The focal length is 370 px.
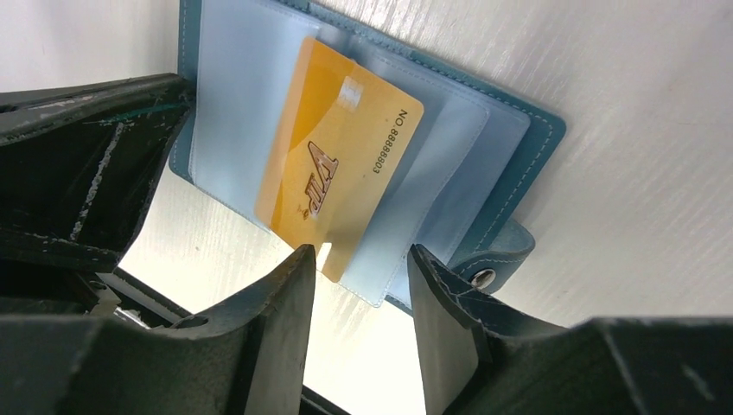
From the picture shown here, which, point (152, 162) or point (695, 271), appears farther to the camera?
point (152, 162)

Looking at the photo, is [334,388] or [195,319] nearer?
[195,319]

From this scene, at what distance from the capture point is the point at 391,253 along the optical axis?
0.535ft

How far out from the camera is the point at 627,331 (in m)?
0.033

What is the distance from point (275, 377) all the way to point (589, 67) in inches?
4.99

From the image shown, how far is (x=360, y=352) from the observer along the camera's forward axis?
205mm

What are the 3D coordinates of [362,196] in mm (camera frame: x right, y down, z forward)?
(-1, -5, 147)

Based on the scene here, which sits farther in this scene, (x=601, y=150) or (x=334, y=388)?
(x=334, y=388)

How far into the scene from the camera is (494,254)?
0.146 metres

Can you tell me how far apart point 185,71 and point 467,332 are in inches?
6.58

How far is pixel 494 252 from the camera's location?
0.485 feet

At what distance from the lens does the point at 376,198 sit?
146mm

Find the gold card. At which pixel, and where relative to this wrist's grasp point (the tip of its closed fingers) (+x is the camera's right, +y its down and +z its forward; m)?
(337, 165), offset (-0.009, -0.034, -0.002)

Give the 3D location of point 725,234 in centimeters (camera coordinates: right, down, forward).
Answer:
(11.9, 0.9, 12.2)

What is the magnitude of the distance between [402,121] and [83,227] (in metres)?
0.128

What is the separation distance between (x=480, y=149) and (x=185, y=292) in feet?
0.676

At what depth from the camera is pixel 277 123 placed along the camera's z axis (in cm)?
15.5

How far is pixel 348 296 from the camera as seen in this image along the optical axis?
0.192 m
